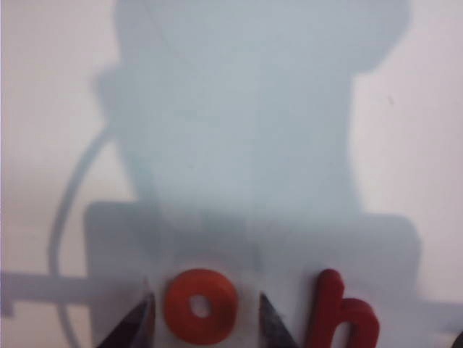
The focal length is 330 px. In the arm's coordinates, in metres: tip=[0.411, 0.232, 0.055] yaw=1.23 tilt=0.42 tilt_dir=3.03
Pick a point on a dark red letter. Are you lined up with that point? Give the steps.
Dark red letter: at (333, 309)
Where the gripper would land: (211, 284)
Gap right in the image: about 0.039 m
Gap up in the image: about -0.006 m
Image right, in the arm's axes = (cos(yaw), sin(yaw)) = (cos(1.23), sin(1.23)) = (0.334, 0.942)
Image up, in the arm's axes = (-sin(yaw), cos(yaw)) = (-0.942, 0.334)
Move = gap right * image right + gap up * image up = 0.039 * (0.334, 0.942) + (-0.006) * (-0.942, 0.334) = (0.019, 0.035) m
New position = tip + move = (0.411, 0.232) + (0.019, 0.035) = (0.430, 0.267) m
Length of the move = sqrt(0.019^2 + 0.035^2) = 0.040 m
Lined up (within 0.02 m)? 0.040 >= 0.02, so no
